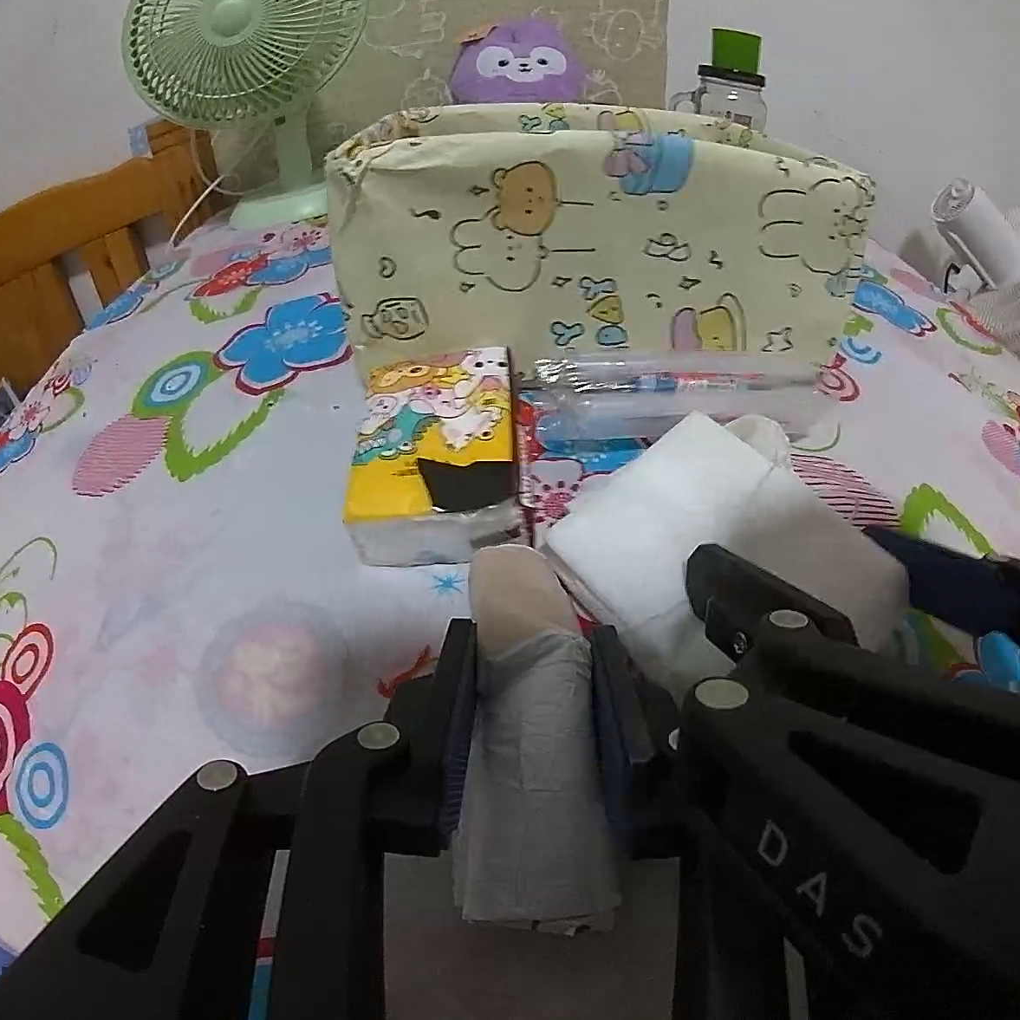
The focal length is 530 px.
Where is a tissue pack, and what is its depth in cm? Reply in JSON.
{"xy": [432, 477], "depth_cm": 13.8}
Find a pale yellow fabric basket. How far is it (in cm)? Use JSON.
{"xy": [548, 231], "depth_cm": 15.2}
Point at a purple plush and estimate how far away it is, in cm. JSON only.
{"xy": [523, 59], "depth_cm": 39.9}
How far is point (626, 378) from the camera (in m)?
0.17
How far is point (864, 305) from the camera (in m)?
0.28
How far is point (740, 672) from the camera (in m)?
0.07
